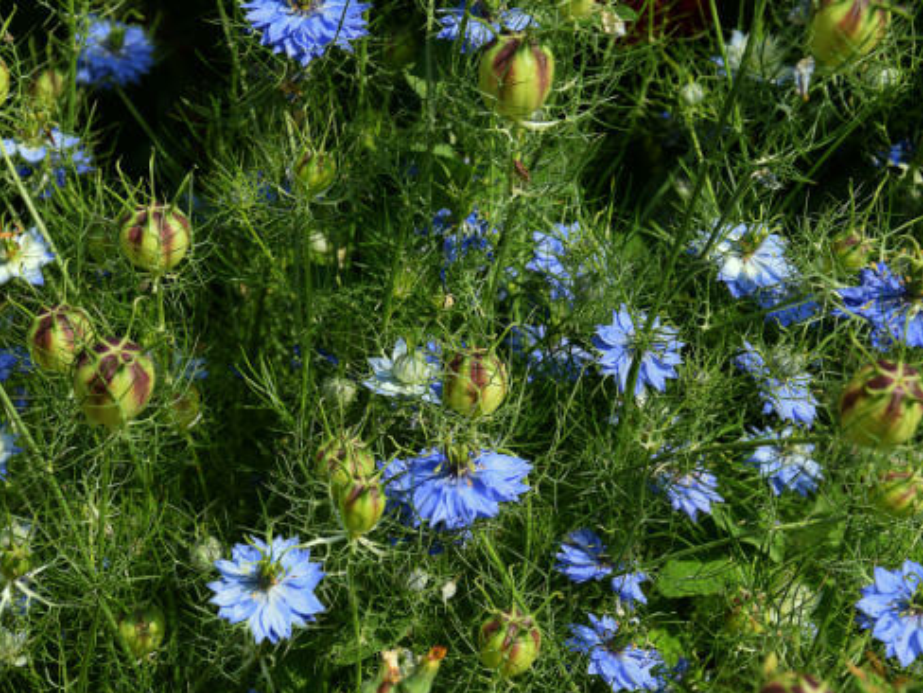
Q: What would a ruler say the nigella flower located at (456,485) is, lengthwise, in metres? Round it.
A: Looks like 0.04 metres.
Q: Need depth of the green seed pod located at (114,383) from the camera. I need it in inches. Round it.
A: Estimated at 19 inches.
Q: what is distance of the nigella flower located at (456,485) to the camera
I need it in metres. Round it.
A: Around 0.50 metres.
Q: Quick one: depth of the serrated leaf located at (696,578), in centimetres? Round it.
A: I'd say 59 centimetres.
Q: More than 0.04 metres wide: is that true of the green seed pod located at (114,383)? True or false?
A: False
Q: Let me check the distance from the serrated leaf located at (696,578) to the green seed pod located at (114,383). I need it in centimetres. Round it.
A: Around 22 centimetres.
